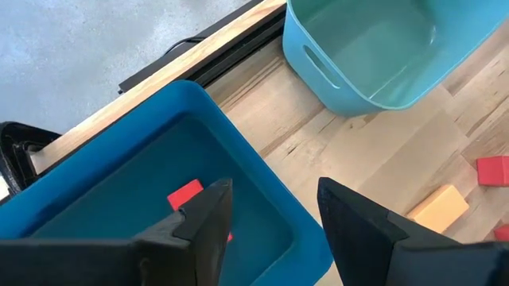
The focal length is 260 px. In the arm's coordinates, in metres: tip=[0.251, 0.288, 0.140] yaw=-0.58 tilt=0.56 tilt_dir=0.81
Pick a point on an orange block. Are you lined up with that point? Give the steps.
Orange block: pixel (444, 206)
Going straight down, the gripper lands at: (250, 195)
Error right in the picture ≈ 0.200 m
Error up in the picture ≈ -0.012 m
Picture right, in the arm's axes = (cos(yaw), sin(yaw)) = (cos(-0.58), sin(-0.58)) = (0.836, -0.548)
Picture up, in the arm's axes = (-sin(yaw), cos(yaw)) = (0.548, 0.836)
Move = error right * picture right + error up * picture up = 0.200 * (0.836, -0.548) + (-0.012) * (0.548, 0.836) = (0.161, -0.120) m
Target = tip + move = (0.251, 0.288) + (0.161, -0.120) = (0.412, 0.168) m
Length of the move = sqrt(0.161^2 + (-0.120)^2) = 0.201 m
Lined up (within 0.02 m)? 0.201 >= 0.02, so no
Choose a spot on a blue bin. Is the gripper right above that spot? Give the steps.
Blue bin: pixel (173, 143)
Going straight down, the gripper lands at: (250, 195)
Error right in the picture ≈ -0.076 m
Error up in the picture ≈ 0.049 m
Picture right, in the arm's axes = (cos(yaw), sin(yaw)) = (cos(-0.58), sin(-0.58)) = (0.836, -0.548)
Picture up, in the arm's axes = (-sin(yaw), cos(yaw)) = (0.548, 0.836)
Move = error right * picture right + error up * picture up = -0.076 * (0.836, -0.548) + 0.049 * (0.548, 0.836) = (-0.037, 0.083) m
Target = tip + move = (0.251, 0.288) + (-0.037, 0.083) = (0.214, 0.371) m
Length of the move = sqrt((-0.037)^2 + 0.083^2) = 0.091 m
Lined up (within 0.02 m)? 0.091 >= 0.02, so no
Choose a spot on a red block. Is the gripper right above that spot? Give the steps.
Red block: pixel (491, 165)
Going straight down, the gripper lands at: (250, 195)
Error right in the picture ≈ 0.263 m
Error up in the picture ≈ 0.030 m
Picture right, in the arm's axes = (cos(yaw), sin(yaw)) = (cos(-0.58), sin(-0.58)) = (0.836, -0.548)
Picture up, in the arm's axes = (-sin(yaw), cos(yaw)) = (0.548, 0.836)
Move = error right * picture right + error up * picture up = 0.263 * (0.836, -0.548) + 0.030 * (0.548, 0.836) = (0.236, -0.119) m
Target = tip + move = (0.251, 0.288) + (0.236, -0.119) = (0.487, 0.169) m
Length of the move = sqrt(0.236^2 + (-0.119)^2) = 0.264 m
Lined up (within 0.02 m)? 0.264 >= 0.02, so no
